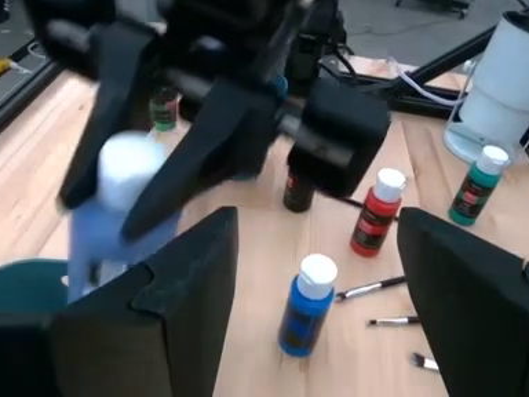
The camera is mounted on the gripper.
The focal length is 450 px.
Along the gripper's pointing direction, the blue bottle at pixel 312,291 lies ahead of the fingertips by 17.4 centimeters.
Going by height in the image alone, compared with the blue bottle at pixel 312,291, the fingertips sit higher.
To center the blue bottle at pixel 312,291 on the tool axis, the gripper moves 1.2 centimeters right and 15.0 centimeters down.
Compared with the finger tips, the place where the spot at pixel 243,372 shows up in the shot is lower.
